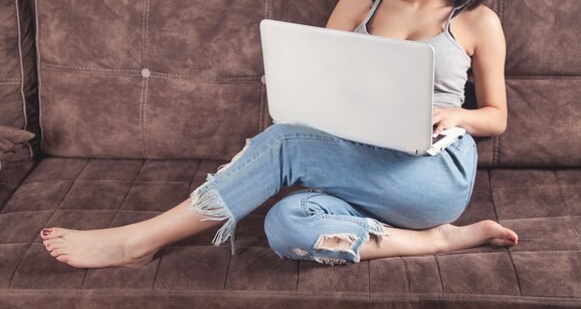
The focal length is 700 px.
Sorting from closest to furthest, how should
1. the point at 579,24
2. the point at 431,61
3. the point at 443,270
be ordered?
the point at 431,61 → the point at 443,270 → the point at 579,24

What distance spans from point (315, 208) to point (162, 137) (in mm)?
576

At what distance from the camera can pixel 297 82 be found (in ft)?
4.45

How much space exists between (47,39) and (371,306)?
1.10 m

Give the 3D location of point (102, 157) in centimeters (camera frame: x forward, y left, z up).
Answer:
(188, 50, -1)

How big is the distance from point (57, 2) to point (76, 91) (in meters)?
0.23

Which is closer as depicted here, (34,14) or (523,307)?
(523,307)

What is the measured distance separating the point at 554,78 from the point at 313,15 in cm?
62

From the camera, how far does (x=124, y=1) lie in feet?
5.88

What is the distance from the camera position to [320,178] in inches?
57.9

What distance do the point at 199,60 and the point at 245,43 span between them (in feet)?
0.42

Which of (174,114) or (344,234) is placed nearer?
(344,234)

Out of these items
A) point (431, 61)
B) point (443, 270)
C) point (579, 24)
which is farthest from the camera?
point (579, 24)

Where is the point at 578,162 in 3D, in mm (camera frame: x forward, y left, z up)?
(1746, -720, -19)

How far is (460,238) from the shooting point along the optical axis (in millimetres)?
1480

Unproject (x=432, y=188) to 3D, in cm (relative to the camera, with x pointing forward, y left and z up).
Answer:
(145, -29, -7)

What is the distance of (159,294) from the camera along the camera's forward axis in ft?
4.59

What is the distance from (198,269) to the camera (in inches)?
56.4

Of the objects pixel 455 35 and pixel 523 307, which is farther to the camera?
pixel 455 35

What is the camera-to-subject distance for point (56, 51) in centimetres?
184

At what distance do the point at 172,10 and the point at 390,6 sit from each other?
0.55 metres

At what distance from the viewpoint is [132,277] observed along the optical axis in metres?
1.43

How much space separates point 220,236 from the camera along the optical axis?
1.47 m
